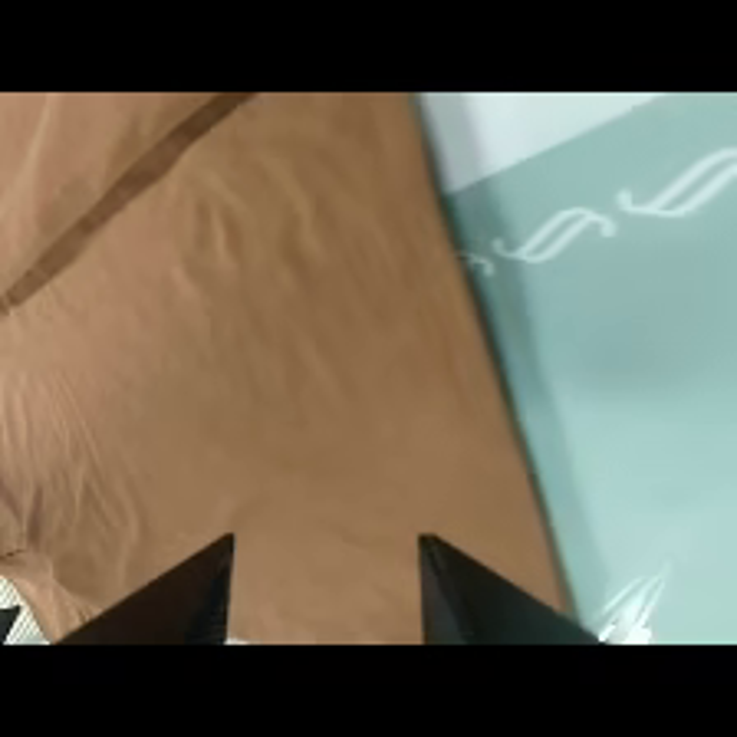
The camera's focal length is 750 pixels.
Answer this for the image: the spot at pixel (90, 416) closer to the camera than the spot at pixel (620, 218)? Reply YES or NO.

NO

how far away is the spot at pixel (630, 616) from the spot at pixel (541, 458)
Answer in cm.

5.0 cm

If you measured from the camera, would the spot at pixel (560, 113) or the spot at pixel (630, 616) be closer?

the spot at pixel (560, 113)

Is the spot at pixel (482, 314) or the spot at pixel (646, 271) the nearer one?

the spot at pixel (646, 271)

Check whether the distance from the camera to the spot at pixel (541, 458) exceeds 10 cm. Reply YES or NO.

YES

